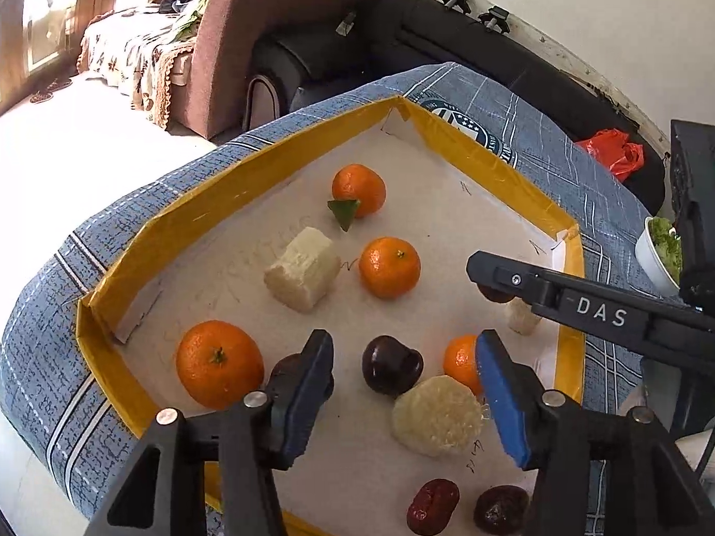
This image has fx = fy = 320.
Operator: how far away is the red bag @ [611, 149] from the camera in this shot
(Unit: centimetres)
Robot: 98.5 centimetres or so.
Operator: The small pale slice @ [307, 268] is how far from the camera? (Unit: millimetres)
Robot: 145 millimetres, roughly.
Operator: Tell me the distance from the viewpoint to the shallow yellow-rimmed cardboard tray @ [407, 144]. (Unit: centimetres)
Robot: 30.3 centimetres, roughly.
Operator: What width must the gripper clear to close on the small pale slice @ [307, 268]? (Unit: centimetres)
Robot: It's about 4.1 centimetres across.
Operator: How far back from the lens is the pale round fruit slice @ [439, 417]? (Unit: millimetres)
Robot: Depth: 123 millimetres.
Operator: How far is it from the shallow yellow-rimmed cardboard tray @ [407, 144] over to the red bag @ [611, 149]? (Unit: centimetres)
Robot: About 108.2 centimetres, straight-line.
